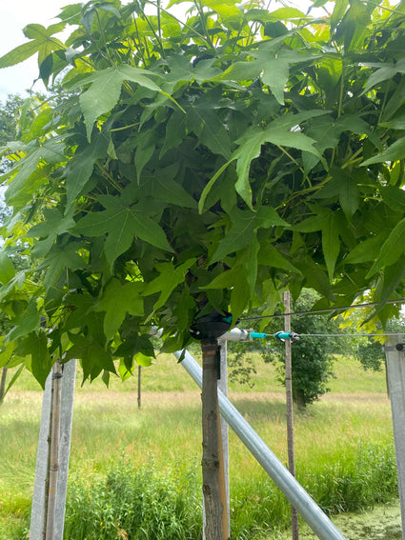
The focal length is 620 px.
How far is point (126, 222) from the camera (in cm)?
230.4
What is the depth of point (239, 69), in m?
2.187
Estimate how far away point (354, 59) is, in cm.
222.1
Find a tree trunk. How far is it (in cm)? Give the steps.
Location: (211, 443)
Edge pixels: (207, 340), (212, 538)
Apparent size = sqrt((212 - 207)^2 + (538 - 340)^2) = 198 px
Actual size: about 82.1 cm
Depth = focal length * actual size / apparent size = 620 * 82.1 / 198 = 257.1 cm
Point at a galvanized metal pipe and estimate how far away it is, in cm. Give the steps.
Location: (270, 461)
Edge pixels: (178, 350), (334, 539)
Apparent size = sqrt((334 - 178)^2 + (539 - 350)^2) = 245 px
Actual size: about 119.1 cm
Depth = focal length * actual size / apparent size = 620 * 119.1 / 245 = 301.4 cm
